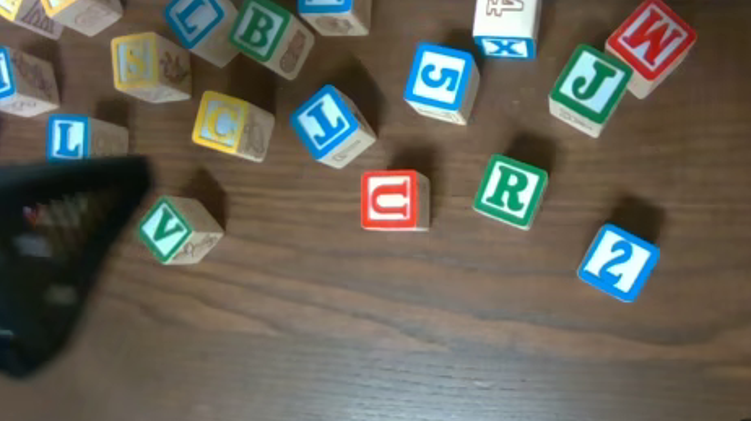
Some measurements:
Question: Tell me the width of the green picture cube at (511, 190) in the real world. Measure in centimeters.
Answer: 3.0 cm

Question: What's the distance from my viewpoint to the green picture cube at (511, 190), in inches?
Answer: 10.3 in

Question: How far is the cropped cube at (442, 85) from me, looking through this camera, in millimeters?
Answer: 266 mm

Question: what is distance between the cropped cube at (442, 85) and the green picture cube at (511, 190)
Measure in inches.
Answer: 2.5 in

